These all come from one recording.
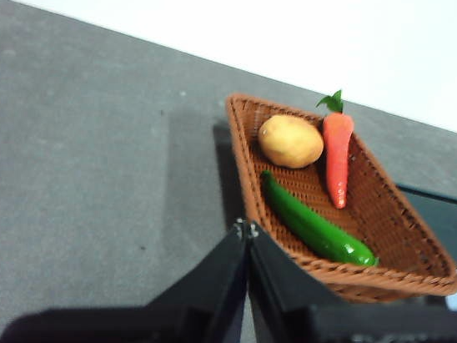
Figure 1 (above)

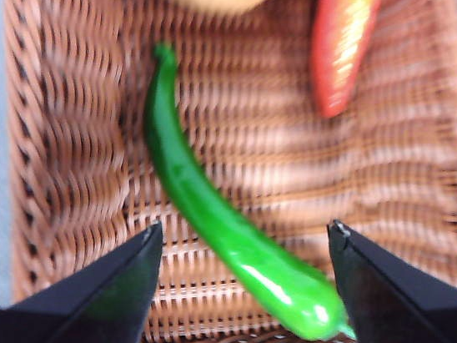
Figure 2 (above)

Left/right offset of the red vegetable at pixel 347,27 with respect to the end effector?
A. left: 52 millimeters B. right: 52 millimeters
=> B
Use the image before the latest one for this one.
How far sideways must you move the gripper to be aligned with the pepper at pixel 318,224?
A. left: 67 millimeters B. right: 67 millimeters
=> B
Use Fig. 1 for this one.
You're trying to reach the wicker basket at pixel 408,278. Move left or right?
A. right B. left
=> A
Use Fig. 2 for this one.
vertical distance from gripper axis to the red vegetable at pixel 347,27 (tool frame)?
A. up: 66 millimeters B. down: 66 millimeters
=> A
